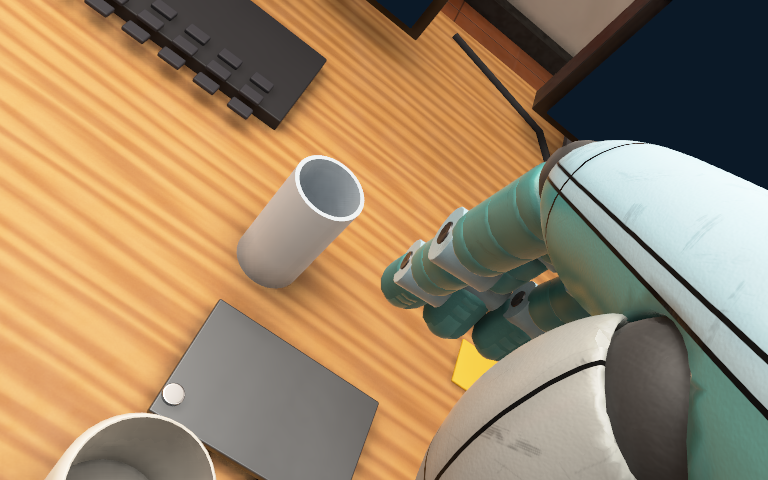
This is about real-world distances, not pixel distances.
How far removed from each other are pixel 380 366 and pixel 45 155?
1.212 ft

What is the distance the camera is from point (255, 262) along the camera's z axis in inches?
24.36

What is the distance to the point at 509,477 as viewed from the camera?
88 millimetres

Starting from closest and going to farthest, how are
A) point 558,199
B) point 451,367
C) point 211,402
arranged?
point 558,199 < point 211,402 < point 451,367

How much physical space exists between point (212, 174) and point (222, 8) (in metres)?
0.235

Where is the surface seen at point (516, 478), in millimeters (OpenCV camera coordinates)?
(18, 32, 87)

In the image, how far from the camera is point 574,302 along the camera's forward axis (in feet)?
0.687

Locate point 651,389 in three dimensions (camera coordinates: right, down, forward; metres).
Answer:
(0.033, 0.018, 0.081)

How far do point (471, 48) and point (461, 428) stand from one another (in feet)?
3.515

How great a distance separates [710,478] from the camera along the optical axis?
0.071 metres

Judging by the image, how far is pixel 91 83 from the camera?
0.648 m

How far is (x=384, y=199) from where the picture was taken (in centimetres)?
79.7

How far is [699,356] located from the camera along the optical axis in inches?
3.04

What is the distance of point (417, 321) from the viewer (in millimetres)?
727

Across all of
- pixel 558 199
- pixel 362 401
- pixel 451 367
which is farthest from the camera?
pixel 451 367

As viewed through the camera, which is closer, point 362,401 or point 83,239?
point 83,239

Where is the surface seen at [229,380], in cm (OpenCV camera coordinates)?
(-13.0, 11.8, 55.4)

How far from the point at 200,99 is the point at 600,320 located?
0.684 metres

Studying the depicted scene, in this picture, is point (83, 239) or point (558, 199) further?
point (83, 239)

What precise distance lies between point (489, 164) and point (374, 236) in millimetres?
281

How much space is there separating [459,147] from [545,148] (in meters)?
0.192

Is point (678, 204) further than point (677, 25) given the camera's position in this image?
No

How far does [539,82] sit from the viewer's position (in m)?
2.826
